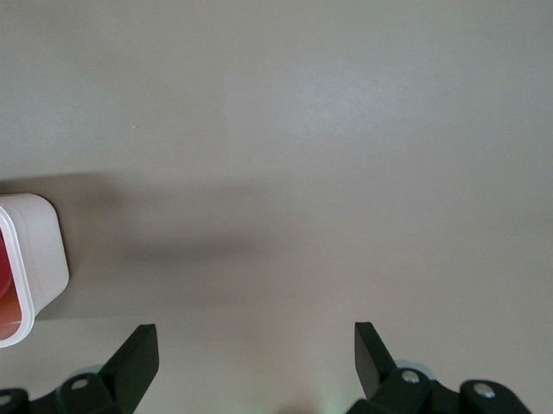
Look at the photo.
### Taking depth into account, what's the distance between pixel x=211, y=72 and the box near x=39, y=259 in cm? A rough figure will do.
Taking depth into account, pixel x=211, y=72 and the box near x=39, y=259 are 41 cm apart.

### Taking depth into account, what's the distance between pixel x=252, y=322 and pixel x=339, y=54 in cm? A rough figure will do.
Taking depth into account, pixel x=252, y=322 and pixel x=339, y=54 are 50 cm apart.

### Taking depth into account, what's the distance between pixel x=427, y=147 and pixel x=402, y=397 in cm? A rough figure will do.
Taking depth into account, pixel x=427, y=147 and pixel x=402, y=397 are 54 cm apart.

### Taking depth into account, what's the distance between pixel x=146, y=58 and pixel x=402, y=382 in cm? A rough figure will do.
Taking depth into account, pixel x=146, y=58 and pixel x=402, y=382 are 59 cm apart.

### Find out if the box near x=39, y=259 is farther than 23 cm from the camera
Reply YES or NO.
YES

### Please tell me the depth of pixel x=402, y=397 as seen from the camera. Answer in cm. A rough figure will do.
From where the picture was taken, pixel x=402, y=397 is about 10 cm away.

